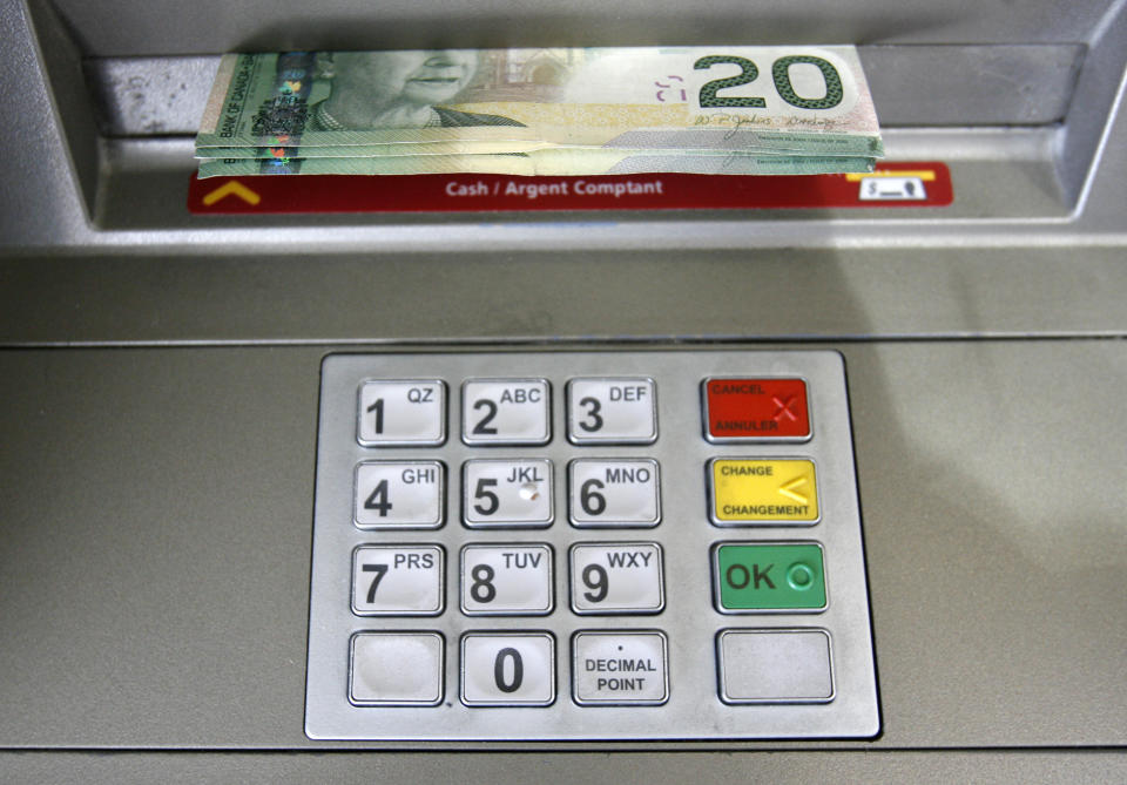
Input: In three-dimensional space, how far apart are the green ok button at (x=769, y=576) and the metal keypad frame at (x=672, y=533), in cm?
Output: 2.3 centimetres
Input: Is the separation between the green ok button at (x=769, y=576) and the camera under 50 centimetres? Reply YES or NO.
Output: YES
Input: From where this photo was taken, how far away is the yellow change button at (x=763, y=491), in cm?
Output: 28.3 centimetres
